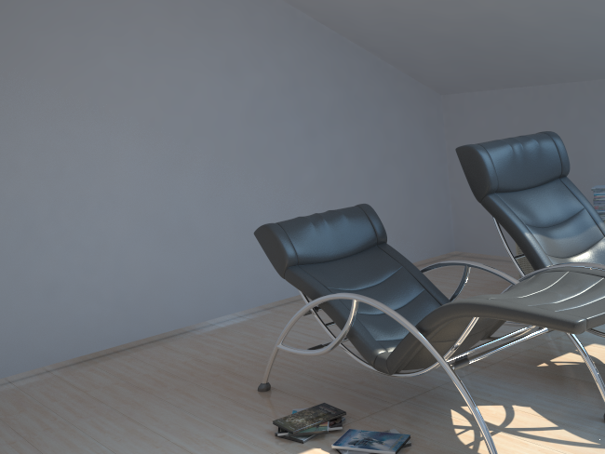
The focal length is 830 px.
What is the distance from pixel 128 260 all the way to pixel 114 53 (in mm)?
1429

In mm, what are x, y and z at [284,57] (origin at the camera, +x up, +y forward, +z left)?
(1338, 6479, 143)

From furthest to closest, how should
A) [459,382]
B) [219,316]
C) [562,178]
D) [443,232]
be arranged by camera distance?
[443,232]
[219,316]
[562,178]
[459,382]

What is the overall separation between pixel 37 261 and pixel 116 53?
1.51 m

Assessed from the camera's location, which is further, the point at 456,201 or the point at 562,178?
the point at 456,201

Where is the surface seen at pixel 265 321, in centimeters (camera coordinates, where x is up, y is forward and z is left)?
(-70, 616, 27)

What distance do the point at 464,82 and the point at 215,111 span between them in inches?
88.8

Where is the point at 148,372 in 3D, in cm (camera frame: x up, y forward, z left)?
(-92, 525, 97)

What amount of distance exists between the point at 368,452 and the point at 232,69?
3.45 m

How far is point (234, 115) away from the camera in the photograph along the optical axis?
624 cm

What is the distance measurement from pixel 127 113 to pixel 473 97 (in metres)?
3.10

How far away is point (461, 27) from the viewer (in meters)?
5.97

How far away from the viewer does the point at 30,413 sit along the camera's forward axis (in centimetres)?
475

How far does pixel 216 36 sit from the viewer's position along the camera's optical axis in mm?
6115

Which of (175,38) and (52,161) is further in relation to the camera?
(175,38)

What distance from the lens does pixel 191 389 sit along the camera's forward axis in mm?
4836

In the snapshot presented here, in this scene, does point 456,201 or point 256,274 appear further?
point 456,201

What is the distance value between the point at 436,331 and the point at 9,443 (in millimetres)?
2330

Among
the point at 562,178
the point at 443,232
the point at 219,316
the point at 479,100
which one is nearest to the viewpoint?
the point at 562,178

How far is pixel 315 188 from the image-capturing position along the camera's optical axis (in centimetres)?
673

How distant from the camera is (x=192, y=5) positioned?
598 cm

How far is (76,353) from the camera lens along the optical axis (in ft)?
18.5

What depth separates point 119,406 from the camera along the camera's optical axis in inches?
185
